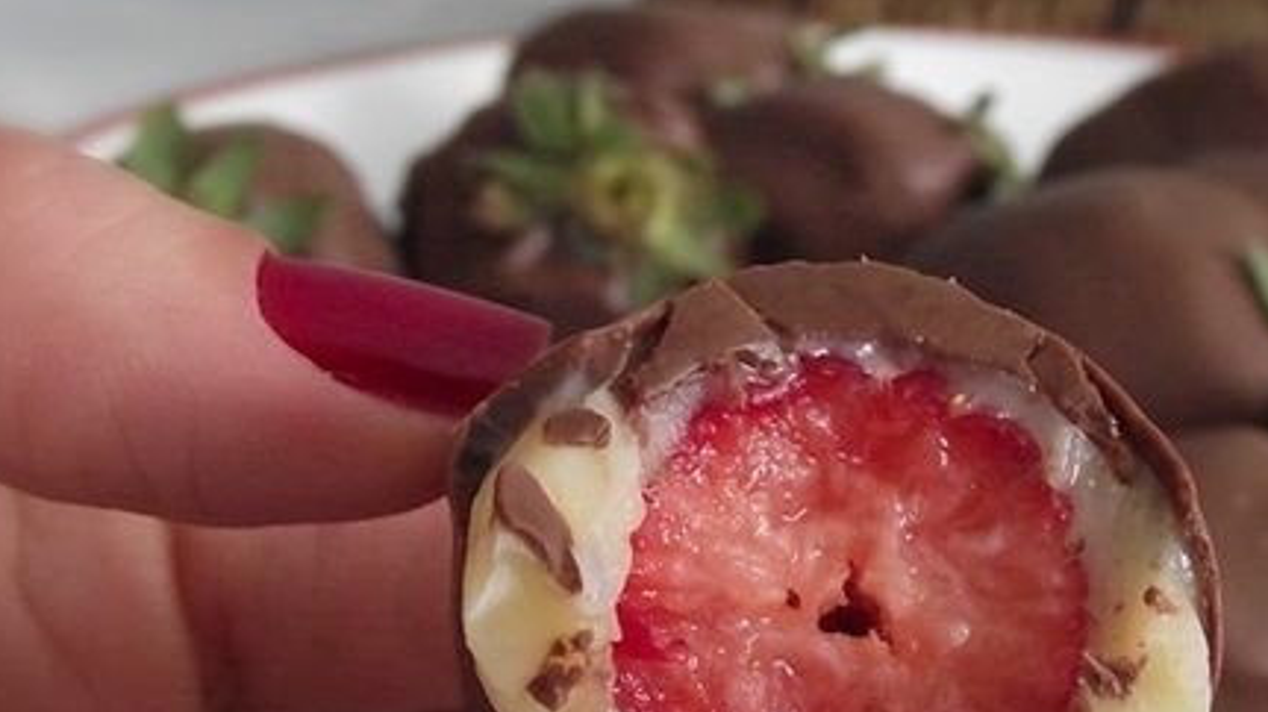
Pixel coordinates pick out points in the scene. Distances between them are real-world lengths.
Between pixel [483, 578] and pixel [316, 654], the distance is 7cm.
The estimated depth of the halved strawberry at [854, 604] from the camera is 23cm.
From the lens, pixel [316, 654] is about 29cm away.
